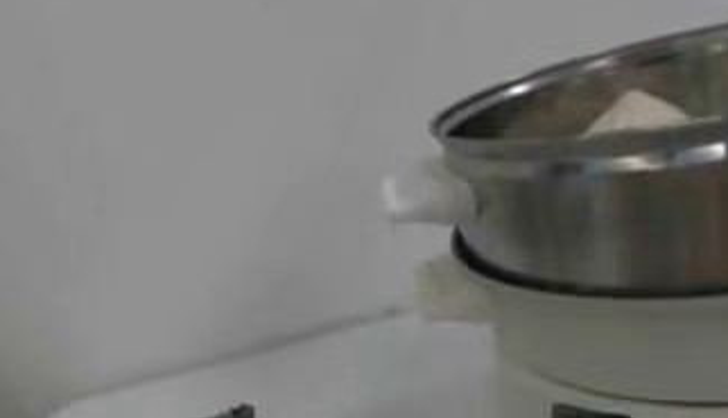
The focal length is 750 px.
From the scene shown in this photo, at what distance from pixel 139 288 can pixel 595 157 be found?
0.544 metres

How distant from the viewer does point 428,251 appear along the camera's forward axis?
74.2cm

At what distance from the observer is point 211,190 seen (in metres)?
0.718

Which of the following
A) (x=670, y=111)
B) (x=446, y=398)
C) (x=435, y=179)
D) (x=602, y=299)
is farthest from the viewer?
(x=446, y=398)

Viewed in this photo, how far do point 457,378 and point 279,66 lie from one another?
32.5cm

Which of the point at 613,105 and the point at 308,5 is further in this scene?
the point at 308,5

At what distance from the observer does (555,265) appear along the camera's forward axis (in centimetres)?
34.5

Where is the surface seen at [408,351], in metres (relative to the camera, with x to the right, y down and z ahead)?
(0.040, 0.129, 0.665)

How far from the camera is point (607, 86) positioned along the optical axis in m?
0.528

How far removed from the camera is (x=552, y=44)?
0.704 metres

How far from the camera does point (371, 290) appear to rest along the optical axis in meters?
0.749

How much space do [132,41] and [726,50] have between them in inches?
19.39

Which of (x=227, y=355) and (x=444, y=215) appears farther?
(x=227, y=355)

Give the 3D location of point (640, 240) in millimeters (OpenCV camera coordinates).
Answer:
(116, 13, 309)

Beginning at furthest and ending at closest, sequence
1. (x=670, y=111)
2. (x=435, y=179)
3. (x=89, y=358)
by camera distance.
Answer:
(x=89, y=358) → (x=670, y=111) → (x=435, y=179)

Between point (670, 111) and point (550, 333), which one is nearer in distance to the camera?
point (550, 333)

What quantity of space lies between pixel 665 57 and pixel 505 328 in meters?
0.244

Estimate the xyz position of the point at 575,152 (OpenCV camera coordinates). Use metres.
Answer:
(0.088, -0.023, 0.311)

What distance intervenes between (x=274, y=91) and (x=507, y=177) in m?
0.395

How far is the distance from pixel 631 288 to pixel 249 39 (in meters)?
0.471

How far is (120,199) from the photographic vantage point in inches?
28.17

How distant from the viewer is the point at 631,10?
0.700m

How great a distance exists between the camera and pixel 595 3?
698mm
